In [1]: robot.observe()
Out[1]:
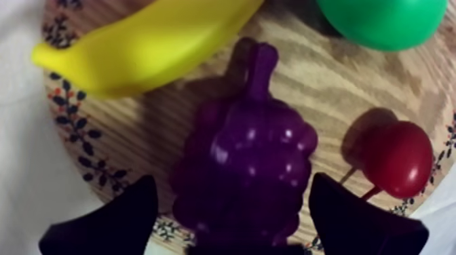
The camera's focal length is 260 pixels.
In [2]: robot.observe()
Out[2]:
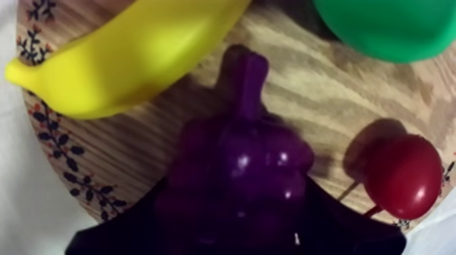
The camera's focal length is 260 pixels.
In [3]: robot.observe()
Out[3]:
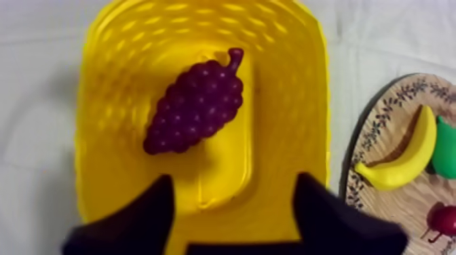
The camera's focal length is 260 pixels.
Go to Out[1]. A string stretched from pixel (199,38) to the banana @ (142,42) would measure 2.2cm.
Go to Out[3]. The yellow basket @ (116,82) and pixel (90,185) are 10.2cm apart.
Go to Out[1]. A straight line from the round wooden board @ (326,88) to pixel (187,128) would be 8.4cm long.
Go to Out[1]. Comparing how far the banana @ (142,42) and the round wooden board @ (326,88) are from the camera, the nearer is the banana.
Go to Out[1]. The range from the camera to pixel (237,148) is 10.2cm.
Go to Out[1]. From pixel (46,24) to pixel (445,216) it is 40.4cm.
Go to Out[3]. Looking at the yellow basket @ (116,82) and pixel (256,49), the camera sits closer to the yellow basket @ (116,82).
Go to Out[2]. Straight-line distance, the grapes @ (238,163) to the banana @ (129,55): 5.1cm.
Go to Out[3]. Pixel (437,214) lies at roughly 29.7cm from the camera.
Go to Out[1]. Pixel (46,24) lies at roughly 10.9cm from the camera.
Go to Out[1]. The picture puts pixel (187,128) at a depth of 14.6cm.
